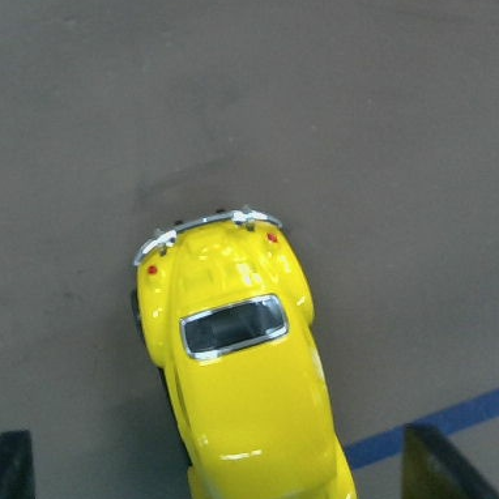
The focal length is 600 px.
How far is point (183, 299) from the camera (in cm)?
15.3
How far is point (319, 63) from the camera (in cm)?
16.4
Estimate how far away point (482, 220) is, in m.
0.18
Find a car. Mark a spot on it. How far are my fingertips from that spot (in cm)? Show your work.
Where the fingertips would meet: at (214, 445), depth ≈ 16.0 cm
Car: at (222, 303), depth ≈ 15.1 cm
Forward = object depth − fingertip depth = 15.1 − 16.0 = -0.9 cm
Right of the fingertips ≈ 0.1 cm
Down from the fingertips ≈ -3.9 cm
Straight-line distance = √(forward² + right² + down²) = √((-0.9)² + 0.1² + (-3.9)²) = 4.0 cm
